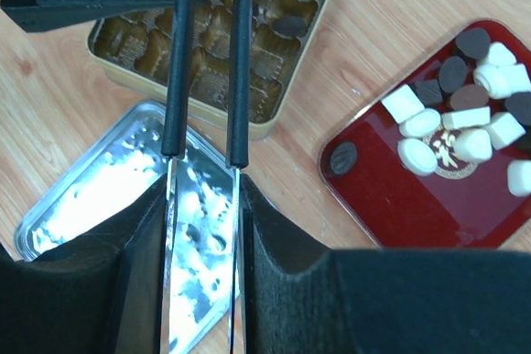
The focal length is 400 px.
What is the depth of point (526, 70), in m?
0.381
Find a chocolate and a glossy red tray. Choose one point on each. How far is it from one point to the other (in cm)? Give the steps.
Chocolate: pixel (471, 97), depth ≈ 36.6 cm
Glossy red tray: pixel (451, 208), depth ≈ 36.4 cm
Difference in the image plane ≈ 10.5 cm
Depth difference = 36.6 - 36.4 = 0.2 cm
Straight-line distance = √(difference in the image plane² + depth difference²) = √(10.5² + 0.2²) = 10.5 cm
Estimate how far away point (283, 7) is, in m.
0.363
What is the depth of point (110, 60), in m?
0.364
